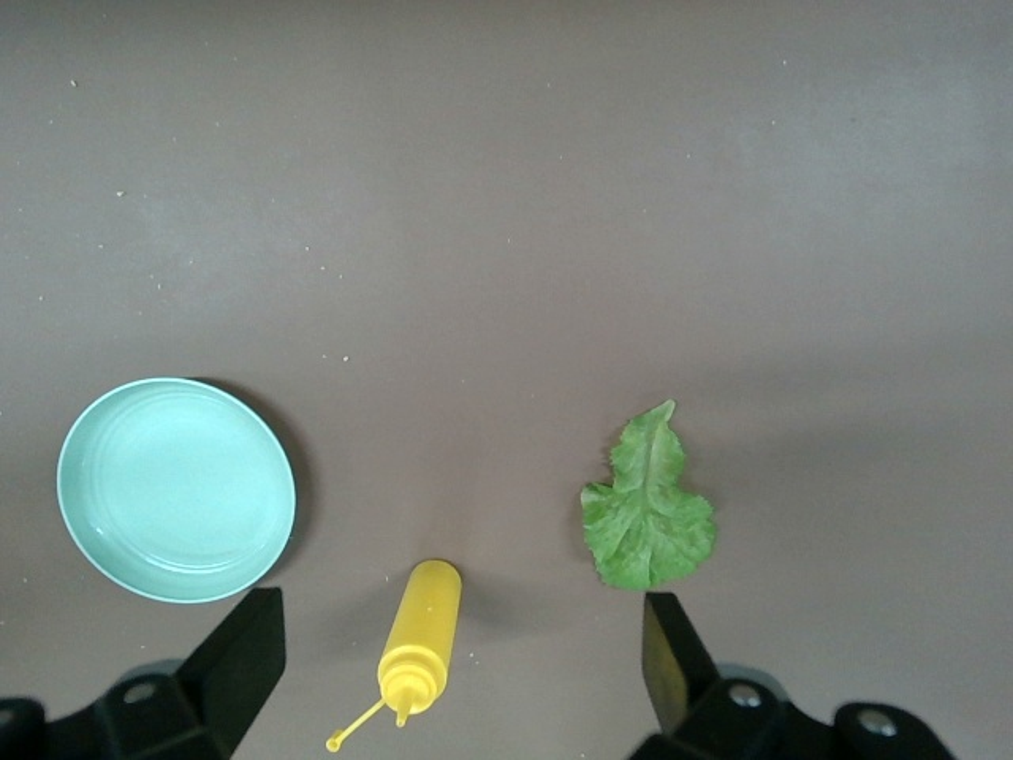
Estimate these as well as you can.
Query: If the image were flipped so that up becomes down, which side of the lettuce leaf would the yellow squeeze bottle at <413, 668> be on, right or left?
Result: left
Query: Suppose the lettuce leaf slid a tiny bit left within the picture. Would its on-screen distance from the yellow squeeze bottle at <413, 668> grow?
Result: no
